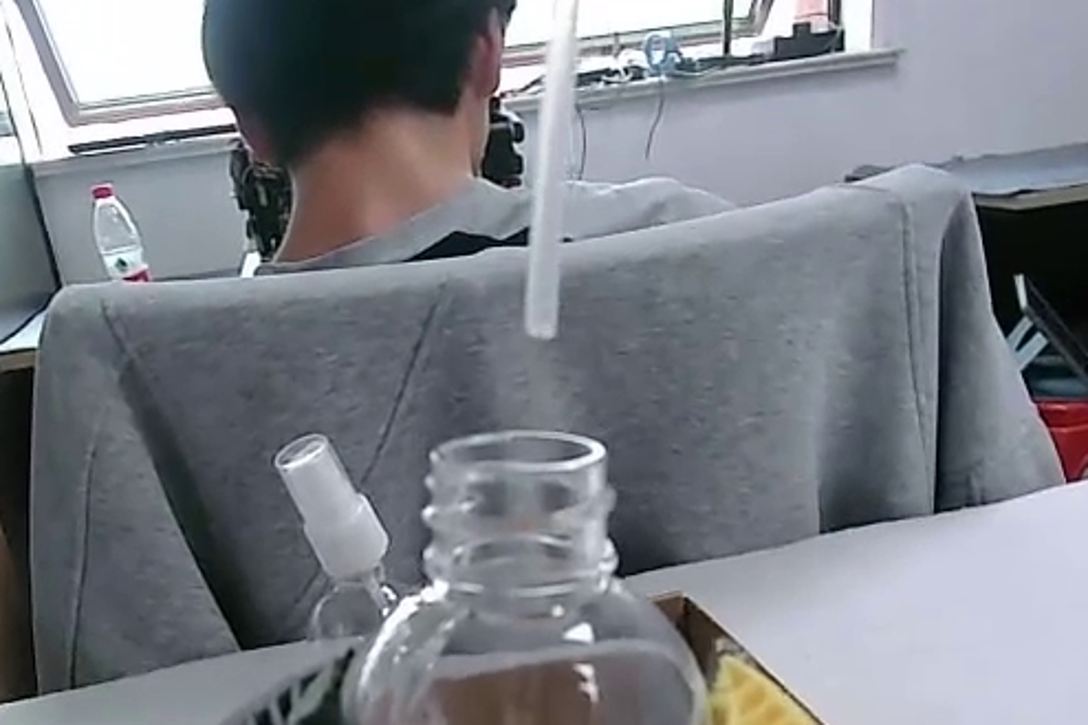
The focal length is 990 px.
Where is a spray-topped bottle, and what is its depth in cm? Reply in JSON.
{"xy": [346, 534], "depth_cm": 30.5}
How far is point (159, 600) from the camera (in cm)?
46.7
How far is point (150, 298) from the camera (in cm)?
43.3
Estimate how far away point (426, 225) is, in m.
0.544
